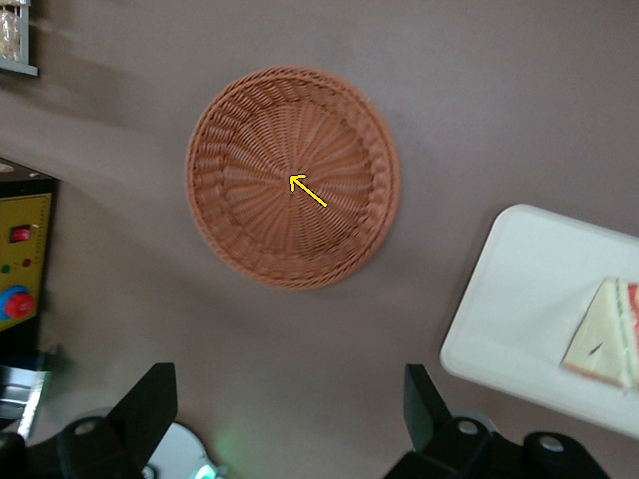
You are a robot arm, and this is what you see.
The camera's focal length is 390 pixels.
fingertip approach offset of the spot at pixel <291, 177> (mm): 407
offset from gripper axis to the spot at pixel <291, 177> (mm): 30 to the left, then 82 up
